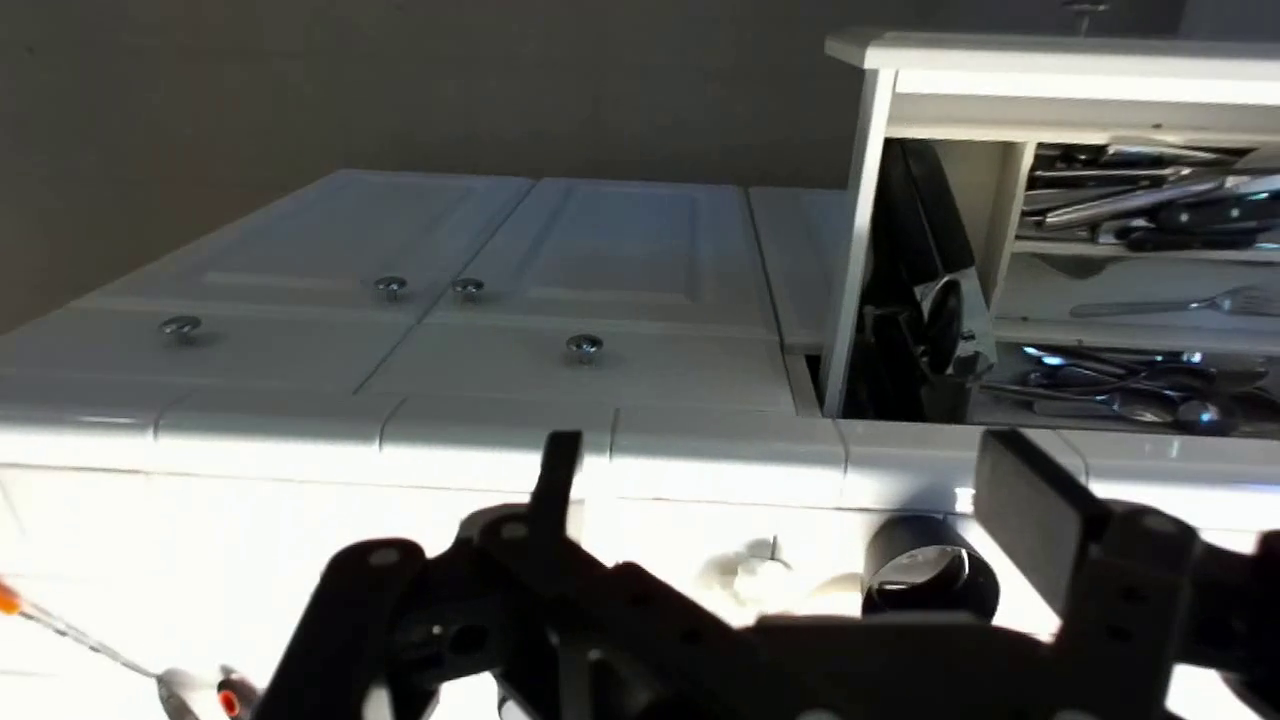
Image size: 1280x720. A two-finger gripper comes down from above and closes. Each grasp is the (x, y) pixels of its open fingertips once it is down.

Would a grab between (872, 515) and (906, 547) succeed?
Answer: Yes

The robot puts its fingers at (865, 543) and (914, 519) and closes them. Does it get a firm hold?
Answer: No

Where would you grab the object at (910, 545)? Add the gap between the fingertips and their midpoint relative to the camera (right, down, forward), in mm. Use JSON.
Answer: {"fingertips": [[849, 579], [956, 504]], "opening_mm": 90, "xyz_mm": [171, 119, 492]}

